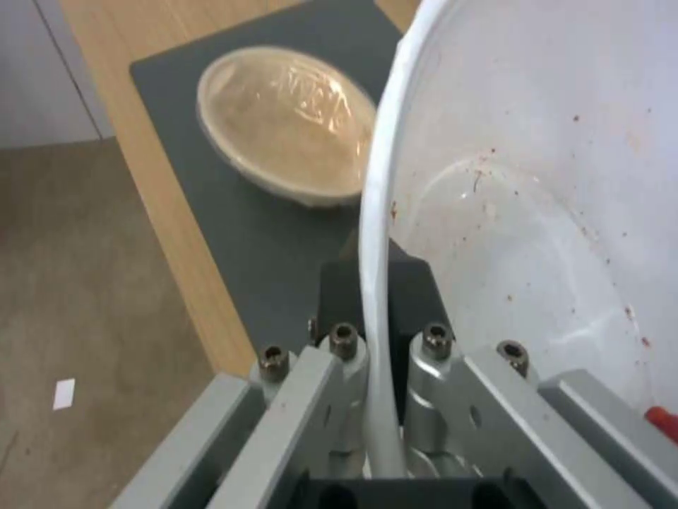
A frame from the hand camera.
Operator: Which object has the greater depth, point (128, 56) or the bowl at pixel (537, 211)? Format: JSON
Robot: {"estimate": "point (128, 56)"}
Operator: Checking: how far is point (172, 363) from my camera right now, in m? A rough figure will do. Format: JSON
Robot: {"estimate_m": 1.07}
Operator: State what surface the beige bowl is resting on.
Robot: It rests on a dark grey mat on a light wooden table.
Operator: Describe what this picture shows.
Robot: A gripper holds the rim of a white container with reddish-brown specks inside, near a beige bowl on a dark grey mat.
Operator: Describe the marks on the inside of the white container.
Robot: Small reddish-brown specks
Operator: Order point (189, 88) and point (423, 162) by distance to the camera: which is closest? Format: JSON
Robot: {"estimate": "point (423, 162)"}
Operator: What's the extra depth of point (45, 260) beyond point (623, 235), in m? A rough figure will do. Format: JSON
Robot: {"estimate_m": 0.97}
